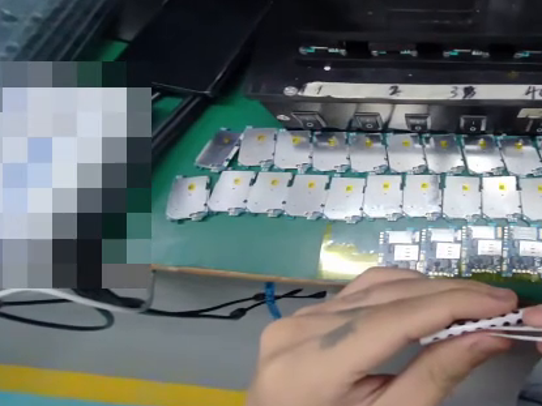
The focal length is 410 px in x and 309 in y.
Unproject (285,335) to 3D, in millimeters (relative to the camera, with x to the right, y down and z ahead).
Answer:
(7, 62, 164)

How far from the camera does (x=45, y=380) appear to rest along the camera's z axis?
1116 mm

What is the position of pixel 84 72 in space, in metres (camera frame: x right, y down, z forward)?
(-0.105, -0.108, 0.310)

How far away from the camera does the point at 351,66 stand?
215mm

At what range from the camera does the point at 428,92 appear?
7.65 inches

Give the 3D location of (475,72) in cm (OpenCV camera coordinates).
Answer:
(10.0, -9.1, 18.8)

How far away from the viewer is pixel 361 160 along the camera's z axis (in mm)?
249

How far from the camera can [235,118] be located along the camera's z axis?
29.3 cm

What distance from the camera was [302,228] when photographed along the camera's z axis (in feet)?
0.826

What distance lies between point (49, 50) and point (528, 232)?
33.6cm

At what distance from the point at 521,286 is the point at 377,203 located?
99 mm

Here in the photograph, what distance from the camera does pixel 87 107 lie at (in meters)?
0.312

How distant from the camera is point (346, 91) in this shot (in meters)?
0.212

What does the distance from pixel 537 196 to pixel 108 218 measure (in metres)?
0.271

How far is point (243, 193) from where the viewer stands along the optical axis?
270mm
